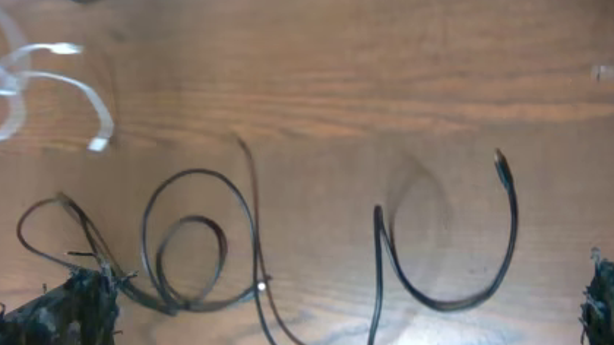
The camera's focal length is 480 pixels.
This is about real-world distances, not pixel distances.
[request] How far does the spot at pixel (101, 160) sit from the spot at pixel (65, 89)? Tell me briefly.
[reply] Just about 13 cm.
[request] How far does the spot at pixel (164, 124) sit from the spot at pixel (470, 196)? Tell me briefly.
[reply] Just about 37 cm.
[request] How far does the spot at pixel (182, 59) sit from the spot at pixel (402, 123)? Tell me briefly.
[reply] Just about 30 cm.
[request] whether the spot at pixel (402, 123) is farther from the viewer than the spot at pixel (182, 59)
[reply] No.
